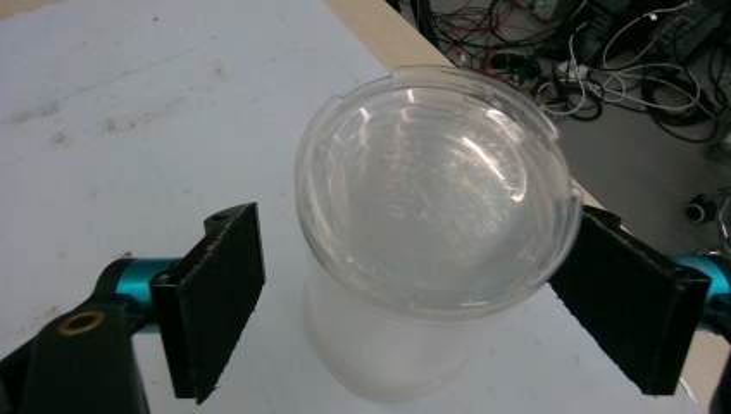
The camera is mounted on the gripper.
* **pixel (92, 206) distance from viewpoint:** 0.265 m.
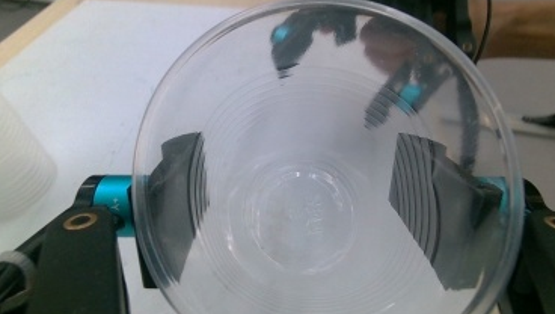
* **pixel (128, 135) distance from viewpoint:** 0.317 m.
